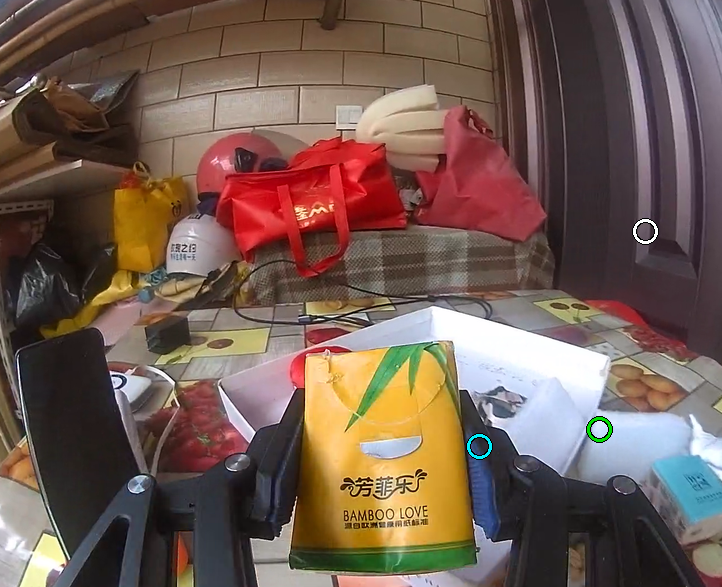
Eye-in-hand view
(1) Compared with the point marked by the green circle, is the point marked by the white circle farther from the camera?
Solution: Yes
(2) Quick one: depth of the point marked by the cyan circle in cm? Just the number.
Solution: 8.0
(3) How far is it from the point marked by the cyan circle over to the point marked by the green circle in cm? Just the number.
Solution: 17.6
